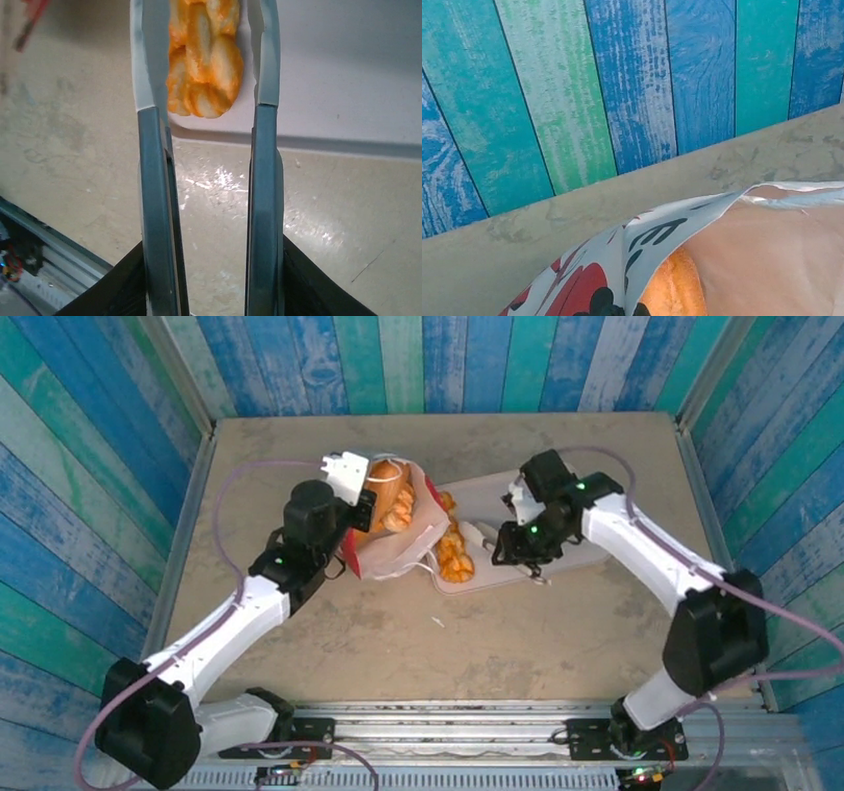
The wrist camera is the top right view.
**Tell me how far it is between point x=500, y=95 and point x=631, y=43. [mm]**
170 millimeters

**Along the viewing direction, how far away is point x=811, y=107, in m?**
0.654 meters

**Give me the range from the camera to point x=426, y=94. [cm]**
45.1 centimeters

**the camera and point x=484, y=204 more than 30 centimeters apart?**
Yes

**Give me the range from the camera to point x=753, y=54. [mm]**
571 millimeters

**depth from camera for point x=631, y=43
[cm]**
50.5 centimeters

